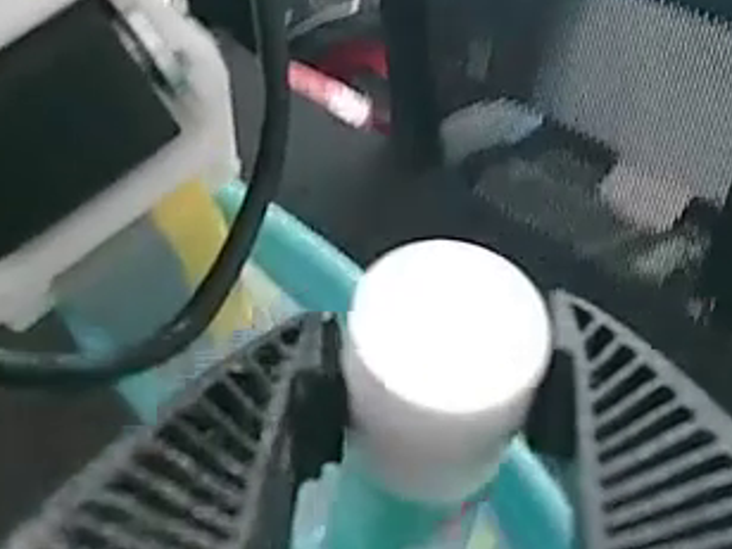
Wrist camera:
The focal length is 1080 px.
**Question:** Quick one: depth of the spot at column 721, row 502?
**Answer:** 0.093 m

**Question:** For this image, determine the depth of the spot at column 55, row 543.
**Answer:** 0.091 m

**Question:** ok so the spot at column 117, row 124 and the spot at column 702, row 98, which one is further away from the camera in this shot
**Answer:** The spot at column 702, row 98

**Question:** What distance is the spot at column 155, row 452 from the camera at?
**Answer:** 0.101 m

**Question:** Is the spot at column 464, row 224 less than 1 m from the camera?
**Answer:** Yes

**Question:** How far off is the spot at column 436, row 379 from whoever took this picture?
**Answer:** 0.117 m

